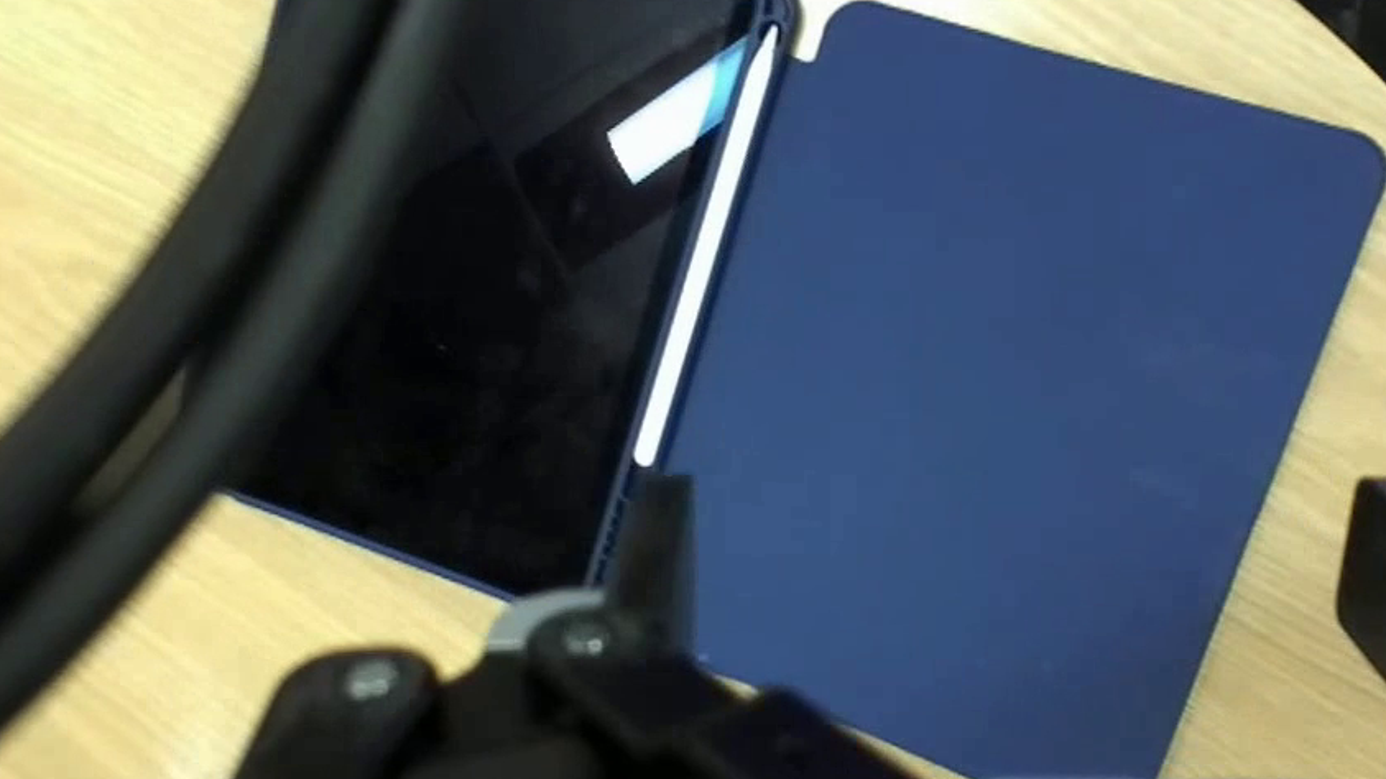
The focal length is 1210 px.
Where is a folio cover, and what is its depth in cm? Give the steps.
Location: (1044, 248)
Edges: (712, 305), (1266, 489)
Apparent size = √((1266 - 712)² + (489 - 305)²) = 584 px
Real size ≈ 20.5 cm
Distance = focal length · real size / apparent size = 1210 · 20.5 / 584 = 42.5 cm
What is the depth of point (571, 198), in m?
0.444
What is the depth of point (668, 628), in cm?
12.7
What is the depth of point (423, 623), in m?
0.483
